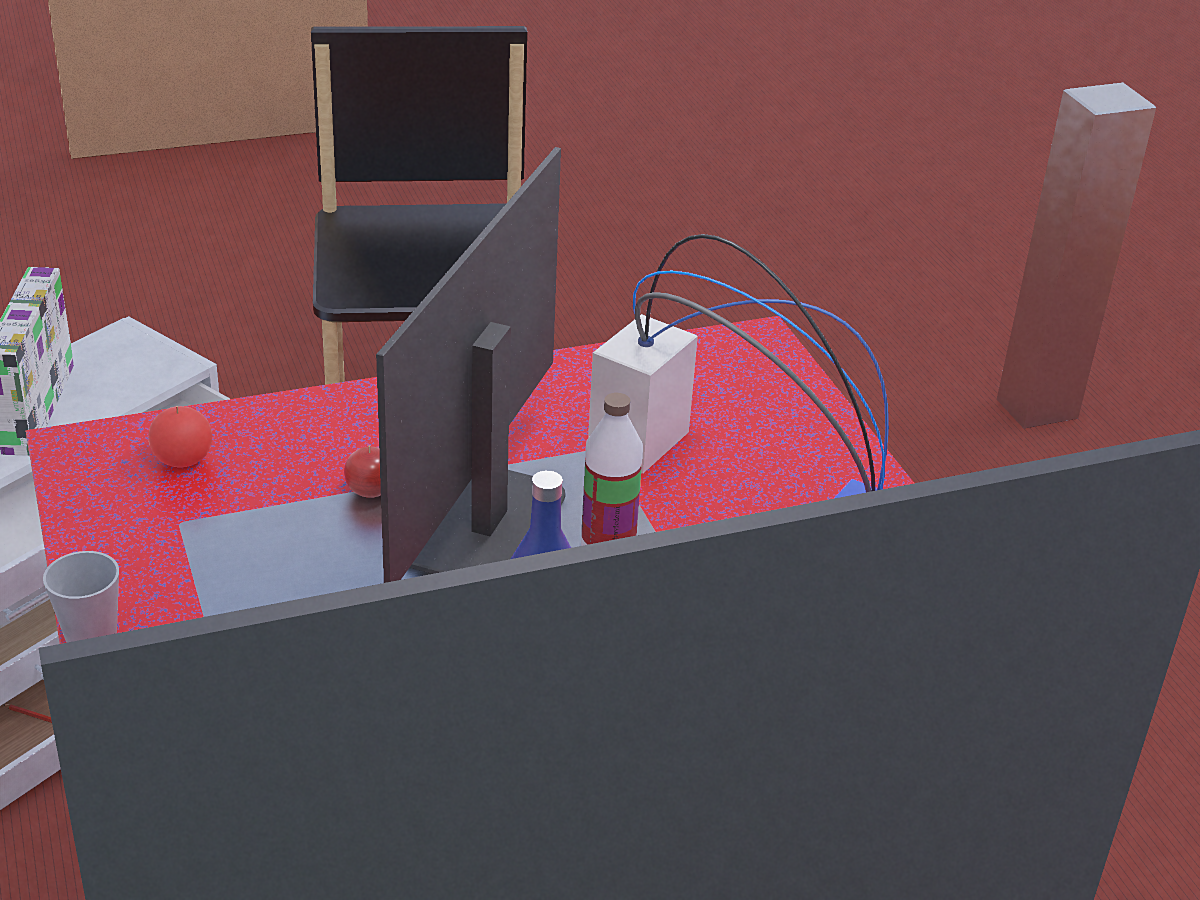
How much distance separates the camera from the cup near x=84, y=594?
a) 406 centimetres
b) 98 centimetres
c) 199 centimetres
c)
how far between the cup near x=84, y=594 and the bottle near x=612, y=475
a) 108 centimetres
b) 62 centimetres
b)
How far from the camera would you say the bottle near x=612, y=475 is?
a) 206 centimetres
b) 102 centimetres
a)
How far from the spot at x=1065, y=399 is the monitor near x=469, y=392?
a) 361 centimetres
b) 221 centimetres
b)
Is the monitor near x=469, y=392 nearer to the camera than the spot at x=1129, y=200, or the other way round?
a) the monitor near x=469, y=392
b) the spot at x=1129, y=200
a)
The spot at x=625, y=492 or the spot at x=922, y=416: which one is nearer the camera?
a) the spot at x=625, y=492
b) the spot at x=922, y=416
a)
